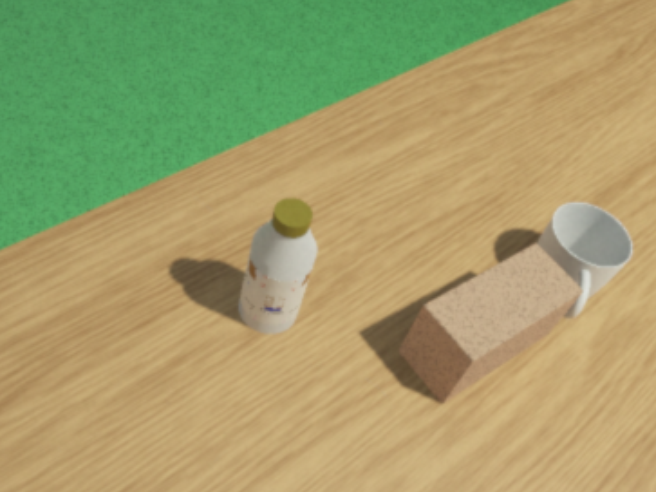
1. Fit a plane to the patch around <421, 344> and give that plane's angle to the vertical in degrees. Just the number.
0
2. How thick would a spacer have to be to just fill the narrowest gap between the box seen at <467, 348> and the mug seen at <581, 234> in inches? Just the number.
0.2
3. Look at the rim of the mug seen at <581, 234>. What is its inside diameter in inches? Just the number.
3.2
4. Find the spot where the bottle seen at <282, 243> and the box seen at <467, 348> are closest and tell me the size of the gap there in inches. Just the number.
3.8
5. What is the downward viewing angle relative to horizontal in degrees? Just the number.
49
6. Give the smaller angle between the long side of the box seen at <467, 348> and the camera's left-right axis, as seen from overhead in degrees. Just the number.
37
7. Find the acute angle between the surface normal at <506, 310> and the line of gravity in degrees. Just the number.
0
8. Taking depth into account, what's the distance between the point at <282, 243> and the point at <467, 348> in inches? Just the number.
6.7
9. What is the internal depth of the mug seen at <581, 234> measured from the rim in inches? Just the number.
2.5
